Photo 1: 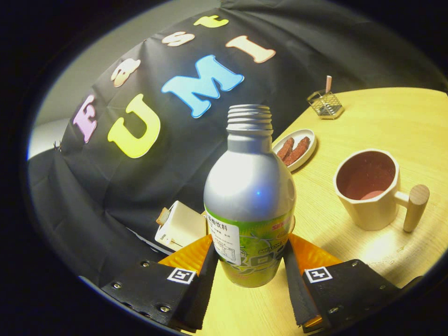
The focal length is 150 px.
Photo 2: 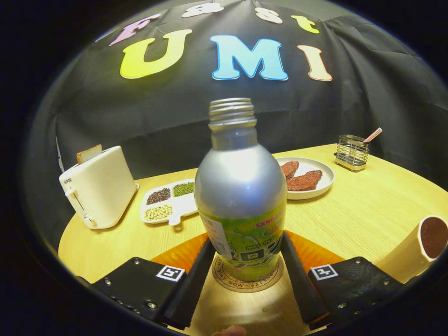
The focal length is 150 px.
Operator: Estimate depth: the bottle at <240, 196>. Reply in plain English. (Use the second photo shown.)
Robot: Estimated at 7.6 centimeters.
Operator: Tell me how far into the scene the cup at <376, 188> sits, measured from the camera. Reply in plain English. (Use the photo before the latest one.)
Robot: Approximately 14.3 centimeters.
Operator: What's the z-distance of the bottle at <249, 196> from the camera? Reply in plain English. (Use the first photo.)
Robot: Approximately 7.9 centimeters.
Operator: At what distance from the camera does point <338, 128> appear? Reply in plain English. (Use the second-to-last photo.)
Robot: 37.0 centimeters, roughly.
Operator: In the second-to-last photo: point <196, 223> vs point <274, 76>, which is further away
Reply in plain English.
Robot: point <274, 76>
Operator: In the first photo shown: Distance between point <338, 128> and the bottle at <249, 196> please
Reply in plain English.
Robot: It's about 47.9 centimeters.
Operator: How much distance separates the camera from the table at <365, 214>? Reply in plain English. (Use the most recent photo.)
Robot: Close to 17.0 centimeters.
